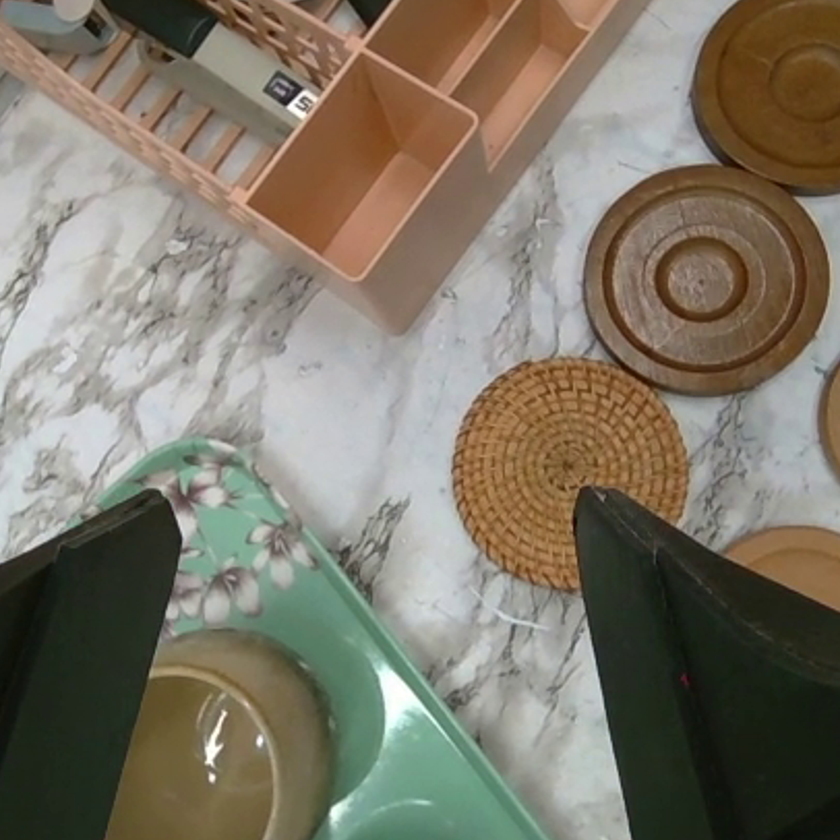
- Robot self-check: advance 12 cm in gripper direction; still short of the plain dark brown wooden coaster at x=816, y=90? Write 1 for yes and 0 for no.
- 1
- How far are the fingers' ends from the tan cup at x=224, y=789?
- 27.6 cm
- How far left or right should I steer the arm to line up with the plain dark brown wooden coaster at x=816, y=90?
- right by 20.1 cm
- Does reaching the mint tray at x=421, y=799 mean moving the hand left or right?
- right
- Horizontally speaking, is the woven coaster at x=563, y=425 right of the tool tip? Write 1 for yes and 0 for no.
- 1
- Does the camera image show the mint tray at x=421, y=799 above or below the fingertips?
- below
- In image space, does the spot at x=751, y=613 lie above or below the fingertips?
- below
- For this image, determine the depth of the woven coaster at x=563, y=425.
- 37.8 cm
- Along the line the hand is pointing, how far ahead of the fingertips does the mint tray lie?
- 1.5 cm
